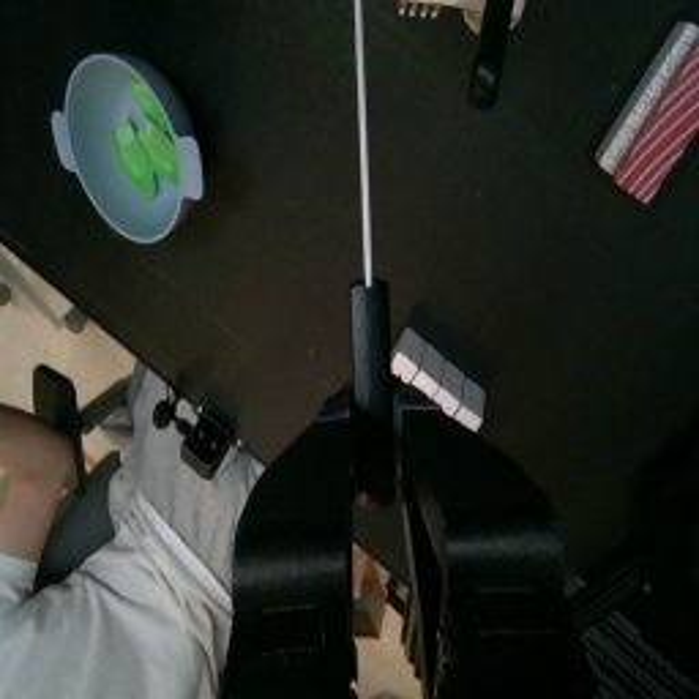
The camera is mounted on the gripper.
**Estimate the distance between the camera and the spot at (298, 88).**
35 cm

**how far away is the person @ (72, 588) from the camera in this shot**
78 cm

